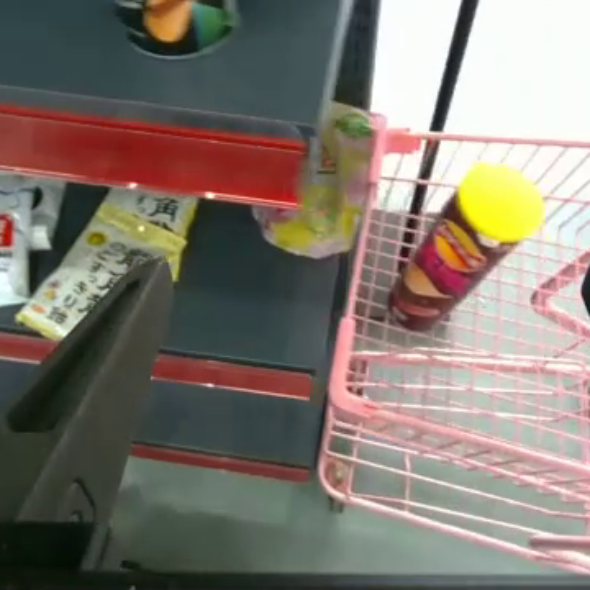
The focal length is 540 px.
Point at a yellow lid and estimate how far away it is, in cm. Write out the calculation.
Location: (502, 199)
Edge pixels: (469, 171), (531, 234)
Size in the image = √((531 − 469)² + (234 − 171)²) = 88 px
True size ≈ 6.7 cm
Depth = focal length × true size ÷ size in the image = 540 × 6.7 ÷ 88 = 41.1 cm
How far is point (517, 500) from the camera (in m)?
1.082
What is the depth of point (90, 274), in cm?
67.4
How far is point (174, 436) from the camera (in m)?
1.001
